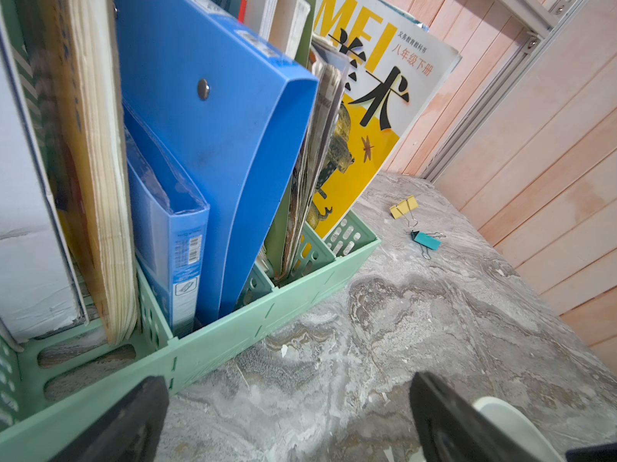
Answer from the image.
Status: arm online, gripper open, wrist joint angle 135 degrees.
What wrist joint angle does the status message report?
The reported wrist joint angle is 135 degrees.
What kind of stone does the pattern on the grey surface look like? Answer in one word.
Marble
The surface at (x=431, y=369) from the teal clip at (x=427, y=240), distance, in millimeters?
250 mm
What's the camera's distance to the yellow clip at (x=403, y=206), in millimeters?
542 mm
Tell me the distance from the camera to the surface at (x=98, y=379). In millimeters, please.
183 mm
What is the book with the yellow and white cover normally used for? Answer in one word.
Reading
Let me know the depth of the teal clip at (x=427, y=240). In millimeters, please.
521 mm
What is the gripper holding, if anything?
The gripper does not appear to be holding anything.
